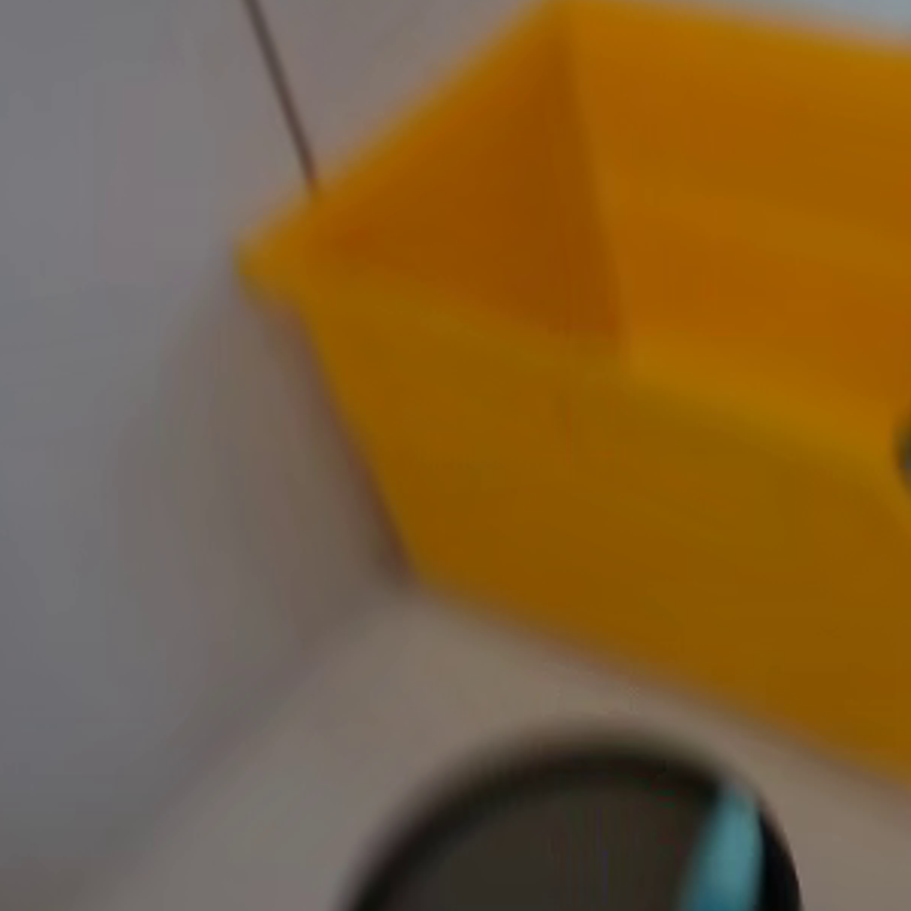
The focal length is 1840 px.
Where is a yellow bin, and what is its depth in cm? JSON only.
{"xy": [637, 301], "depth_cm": 56.0}
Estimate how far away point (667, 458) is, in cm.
40.2
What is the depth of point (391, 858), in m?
0.325
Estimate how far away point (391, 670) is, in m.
0.483
